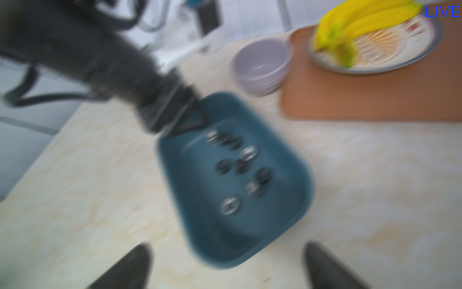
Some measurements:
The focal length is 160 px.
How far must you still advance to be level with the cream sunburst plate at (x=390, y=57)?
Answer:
25.6 centimetres.
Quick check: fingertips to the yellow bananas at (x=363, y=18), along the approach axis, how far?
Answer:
30.4 centimetres.
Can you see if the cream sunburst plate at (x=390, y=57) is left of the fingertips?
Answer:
No.
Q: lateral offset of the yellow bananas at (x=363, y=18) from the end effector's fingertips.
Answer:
Right by 24.2 centimetres.
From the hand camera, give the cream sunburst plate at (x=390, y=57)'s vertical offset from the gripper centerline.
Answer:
Up by 10.2 centimetres.
